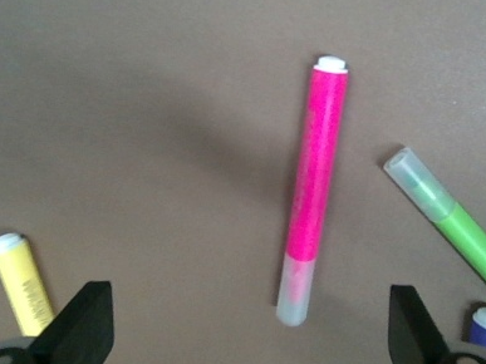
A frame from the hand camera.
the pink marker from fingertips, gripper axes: right by 2.6 cm / up by 3.0 cm / forward by 6.3 cm
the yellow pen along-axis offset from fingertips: 8.2 cm
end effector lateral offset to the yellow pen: left by 12.0 cm
